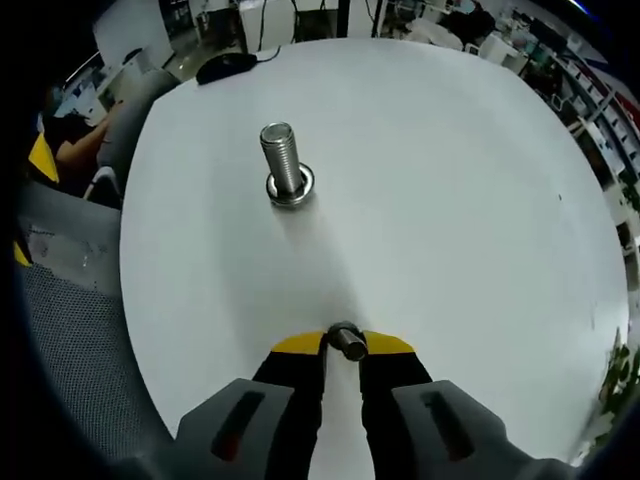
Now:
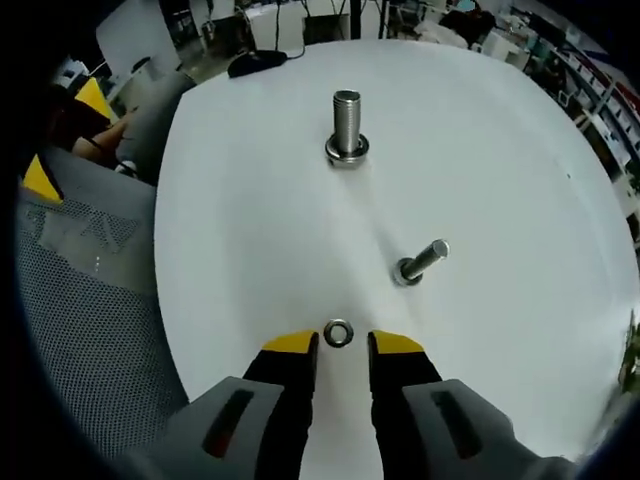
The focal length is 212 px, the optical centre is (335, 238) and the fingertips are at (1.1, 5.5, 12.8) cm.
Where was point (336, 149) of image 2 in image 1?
[277, 189]
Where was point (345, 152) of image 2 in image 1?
[287, 192]
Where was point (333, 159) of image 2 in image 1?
[274, 200]
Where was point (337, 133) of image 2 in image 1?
[274, 173]
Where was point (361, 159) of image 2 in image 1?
[307, 197]
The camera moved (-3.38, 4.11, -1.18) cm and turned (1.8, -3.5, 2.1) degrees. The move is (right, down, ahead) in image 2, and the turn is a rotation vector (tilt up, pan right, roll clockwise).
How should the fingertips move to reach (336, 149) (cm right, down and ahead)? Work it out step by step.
Match in image 1: (277, 189)
Lens distortion: small
With the camera's turn undone = (277, 189) rotated by (-1.8, 3.5, -2.1) degrees = (289, 199)
Shift in y = 199 - 149 = 50 px
Pixels from centre = 199 - 238 = -39 px
Depth = (focal length × move down - pixels from centre × move ahead) / shift = (212 × 4.11 - (-39) × (-1.18)) / 50 = (871.32 - 46.02) / 50 = 825.3 / 50 = 16.5 cm
Right of the camera ≈ 0.1 cm
Down from the camera ≈ -7.4 cm
From the fingertips = (right, down, depth) - fingertips = (0.1, -7.4, 16.5) - (1.1, 5.5, 12.8) = (-1.0, -12.9, 3.7) cm
If I closed now, would that point be between the fingertips? no
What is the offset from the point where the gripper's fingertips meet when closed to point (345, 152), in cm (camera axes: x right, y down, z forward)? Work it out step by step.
Match in image 1: (287, 192)
Lens distortion: too large to triangulate
Depth by eye ≈ 15.8 cm
Right of the camera ≈ 0.8 cm
Down from the camera ≈ -6.8 cm
From the fingertips = (right, down, depth) - fingertips = (0.8, -6.8, 15.8) - (1.1, 5.5, 12.8) = (-0.3, -12.3, 3.0) cm
If I closed now, would that point be between the fingertips? no
